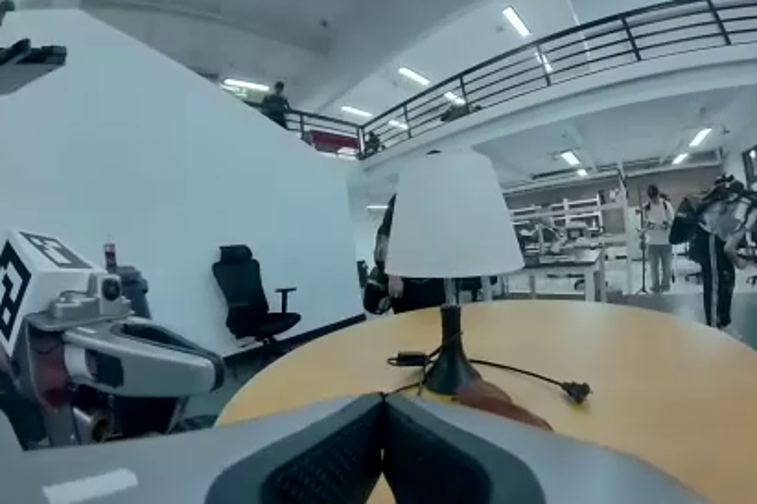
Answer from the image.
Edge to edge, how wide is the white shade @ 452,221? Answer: About 15.7 centimeters.
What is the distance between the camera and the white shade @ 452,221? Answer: About 33.9 centimeters.
